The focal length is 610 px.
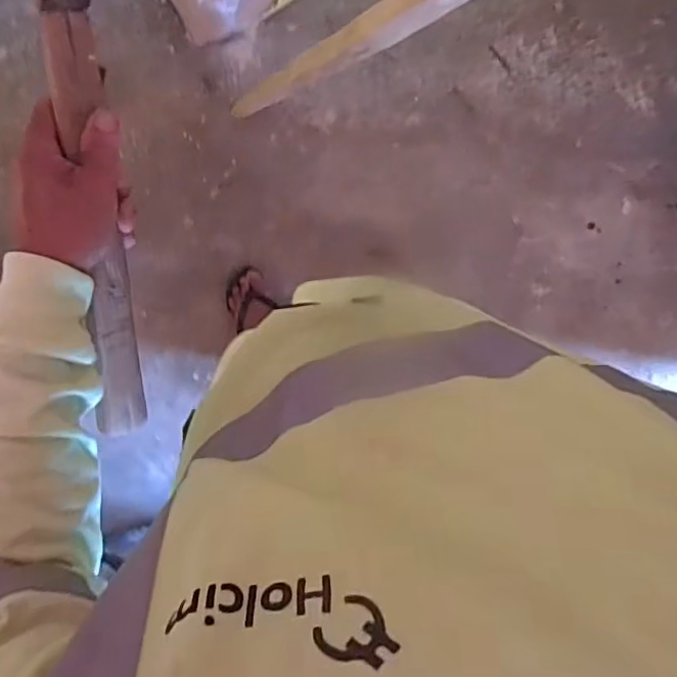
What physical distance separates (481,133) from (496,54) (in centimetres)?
16.7

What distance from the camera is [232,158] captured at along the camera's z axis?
1280 mm

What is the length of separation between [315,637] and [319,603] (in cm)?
1.3

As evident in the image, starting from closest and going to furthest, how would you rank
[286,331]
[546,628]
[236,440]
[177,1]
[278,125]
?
1. [546,628]
2. [236,440]
3. [286,331]
4. [177,1]
5. [278,125]

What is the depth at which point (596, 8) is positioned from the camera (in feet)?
4.345

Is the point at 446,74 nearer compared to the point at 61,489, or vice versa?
the point at 61,489

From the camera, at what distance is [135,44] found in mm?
1196

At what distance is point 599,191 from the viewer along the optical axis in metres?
1.375

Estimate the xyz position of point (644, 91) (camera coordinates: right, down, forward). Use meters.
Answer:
(0.649, -0.532, 1.331)

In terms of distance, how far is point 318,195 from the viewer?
1327 mm

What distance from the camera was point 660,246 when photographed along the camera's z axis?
1407mm

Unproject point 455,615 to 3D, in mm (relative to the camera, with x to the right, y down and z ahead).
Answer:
(37, 89, 213)

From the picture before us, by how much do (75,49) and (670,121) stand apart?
1.399 metres

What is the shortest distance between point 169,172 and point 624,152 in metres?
0.989

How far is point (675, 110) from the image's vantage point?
4.506 feet

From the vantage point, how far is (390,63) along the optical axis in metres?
1.255

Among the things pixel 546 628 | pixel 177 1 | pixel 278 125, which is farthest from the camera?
pixel 278 125

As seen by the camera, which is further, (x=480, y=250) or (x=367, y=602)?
(x=480, y=250)

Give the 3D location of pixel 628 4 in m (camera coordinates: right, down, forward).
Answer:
(0.615, -0.716, 1.307)

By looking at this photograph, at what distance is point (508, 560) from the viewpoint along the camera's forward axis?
22.7 centimetres

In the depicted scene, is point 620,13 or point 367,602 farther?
point 620,13

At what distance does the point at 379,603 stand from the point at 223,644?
0.175 ft

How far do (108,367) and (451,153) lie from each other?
107.4cm
